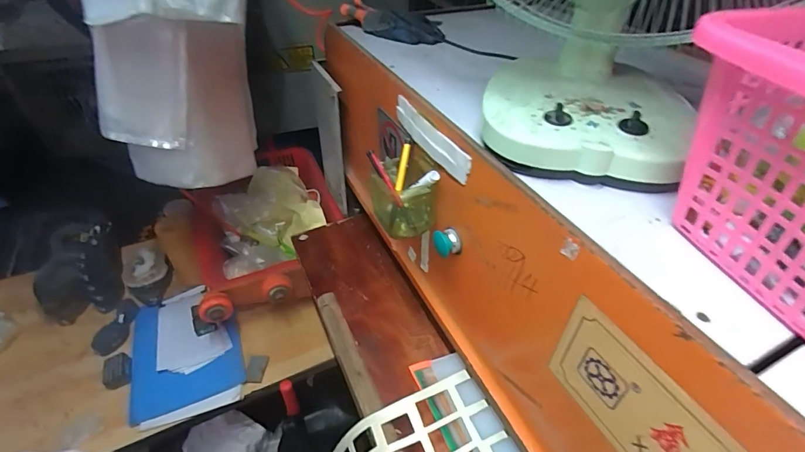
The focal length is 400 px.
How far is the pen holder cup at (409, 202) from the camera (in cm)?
58.4
